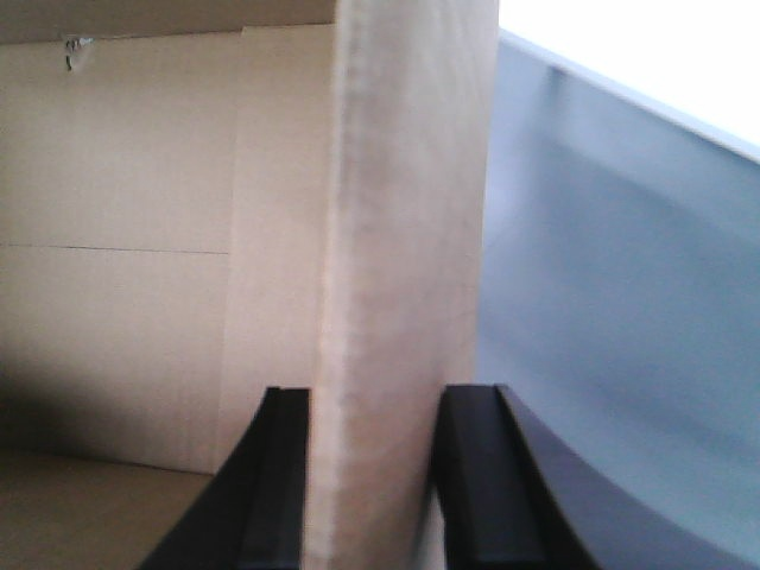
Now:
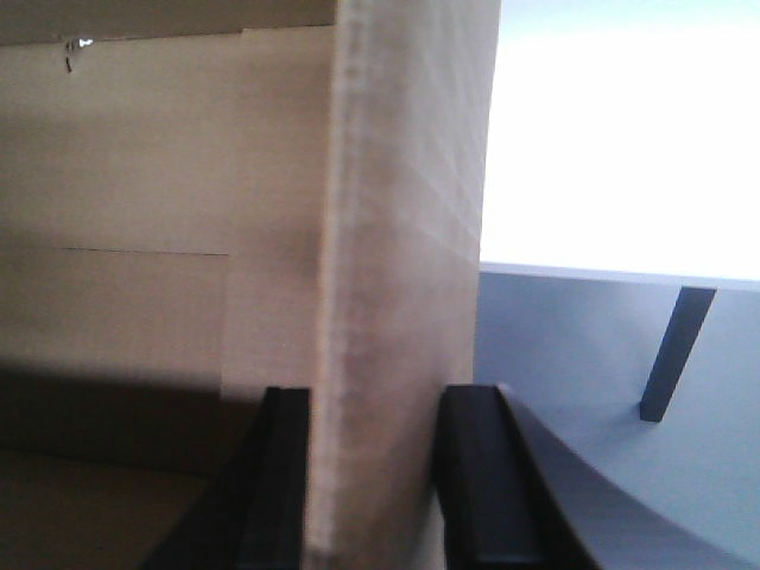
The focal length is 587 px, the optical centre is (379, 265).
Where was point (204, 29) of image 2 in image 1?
[209, 30]
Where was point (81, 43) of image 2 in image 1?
[81, 42]
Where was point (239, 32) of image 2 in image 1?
[239, 30]
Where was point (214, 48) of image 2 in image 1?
[218, 49]
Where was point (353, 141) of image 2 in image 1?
moved
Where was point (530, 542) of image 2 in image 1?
on the gripper
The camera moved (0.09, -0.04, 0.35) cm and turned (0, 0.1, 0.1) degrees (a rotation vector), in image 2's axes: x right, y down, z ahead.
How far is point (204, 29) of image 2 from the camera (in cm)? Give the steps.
In image 1: (209, 30)
Lens distortion: small
With the camera's turn undone = (209, 30) rotated by (0, -0.1, -0.1) degrees = (207, 30)
Shift in x = 207 − 204 = 3 px, too small to triangulate
Depth ≈ 34.4 cm
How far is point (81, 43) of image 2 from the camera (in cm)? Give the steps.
In image 1: (81, 42)
Lens distortion: small
With the camera's turn undone = (81, 42) rotated by (0, -0.1, -0.1) degrees = (79, 42)
Shift in x = 79 − 81 = -2 px, too small to triangulate
Depth ≈ 38.8 cm
